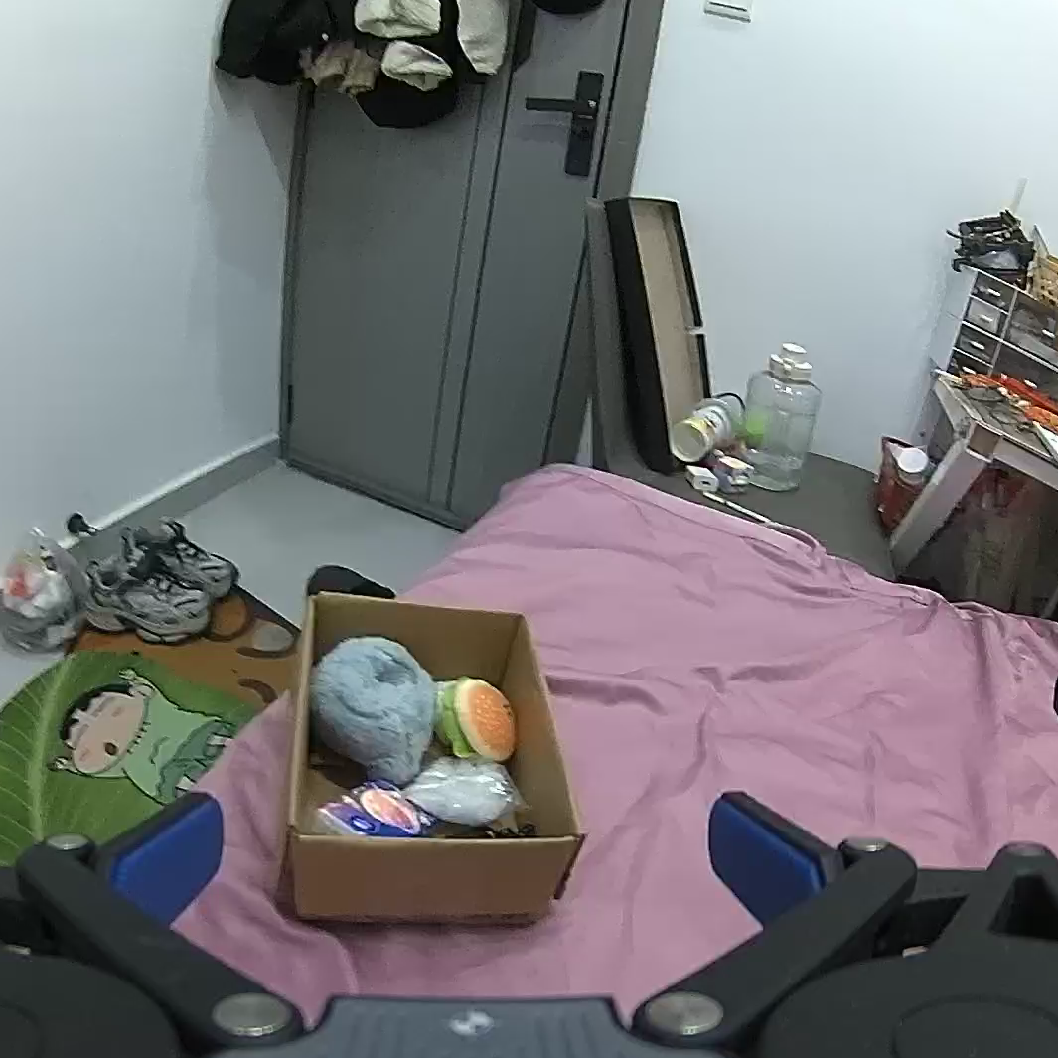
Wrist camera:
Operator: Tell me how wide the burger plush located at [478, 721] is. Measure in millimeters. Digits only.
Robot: 55
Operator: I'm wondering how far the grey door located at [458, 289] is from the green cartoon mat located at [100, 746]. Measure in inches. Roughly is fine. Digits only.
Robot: 45
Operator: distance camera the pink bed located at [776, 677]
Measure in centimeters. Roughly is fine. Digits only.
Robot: 65
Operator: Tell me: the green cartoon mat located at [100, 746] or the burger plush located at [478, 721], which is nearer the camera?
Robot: burger plush
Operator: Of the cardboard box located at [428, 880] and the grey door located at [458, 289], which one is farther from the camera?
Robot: grey door
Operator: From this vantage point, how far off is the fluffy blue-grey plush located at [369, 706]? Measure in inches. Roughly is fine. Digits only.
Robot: 18
